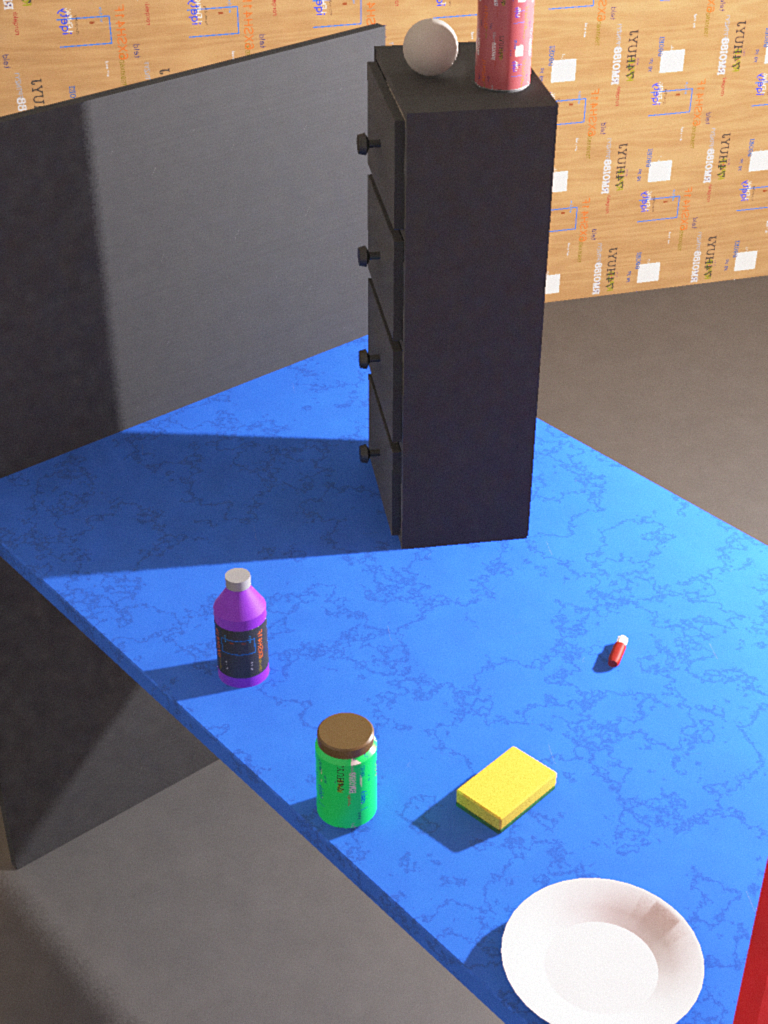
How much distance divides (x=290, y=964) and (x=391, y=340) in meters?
1.094

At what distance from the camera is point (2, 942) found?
2.493 metres

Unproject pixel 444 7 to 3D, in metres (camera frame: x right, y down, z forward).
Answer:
(0.155, -1.289, 3.863)

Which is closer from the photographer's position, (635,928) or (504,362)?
(635,928)

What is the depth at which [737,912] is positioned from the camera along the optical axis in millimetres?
1561

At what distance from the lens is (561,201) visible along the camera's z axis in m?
4.261

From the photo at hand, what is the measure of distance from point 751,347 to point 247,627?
2750 mm

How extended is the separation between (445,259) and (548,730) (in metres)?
0.583

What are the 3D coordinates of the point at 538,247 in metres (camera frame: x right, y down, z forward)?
(0.190, -0.325, 1.860)

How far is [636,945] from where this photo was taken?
4.989 feet

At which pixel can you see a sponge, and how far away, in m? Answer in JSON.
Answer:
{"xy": [506, 789], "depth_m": 1.671}

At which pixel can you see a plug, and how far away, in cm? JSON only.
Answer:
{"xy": [617, 651], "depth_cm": 188.5}

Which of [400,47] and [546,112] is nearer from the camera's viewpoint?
[546,112]

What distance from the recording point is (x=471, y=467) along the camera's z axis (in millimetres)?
2028

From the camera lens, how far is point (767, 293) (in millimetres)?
4485

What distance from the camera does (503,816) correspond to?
1639 mm

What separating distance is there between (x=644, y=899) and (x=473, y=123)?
88.9cm

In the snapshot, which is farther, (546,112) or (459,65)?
(459,65)

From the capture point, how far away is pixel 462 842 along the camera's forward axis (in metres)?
1.640
